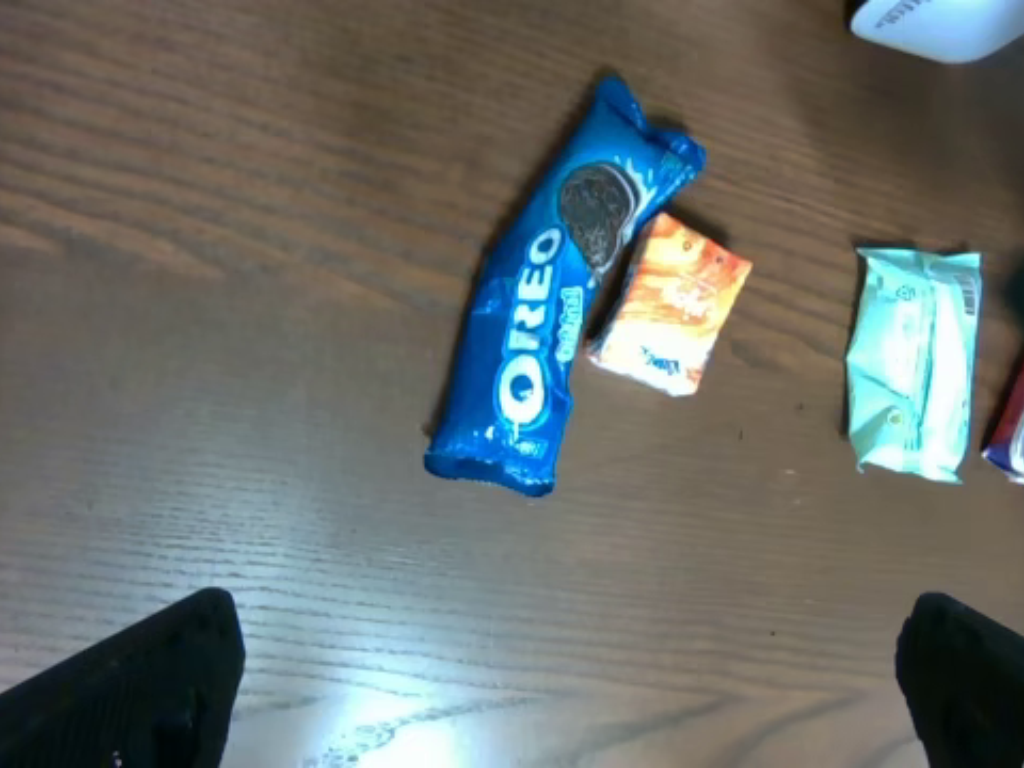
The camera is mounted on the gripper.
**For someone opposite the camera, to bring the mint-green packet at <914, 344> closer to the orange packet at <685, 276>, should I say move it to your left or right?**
right

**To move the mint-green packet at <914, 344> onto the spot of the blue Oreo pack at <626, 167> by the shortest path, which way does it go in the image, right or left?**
left

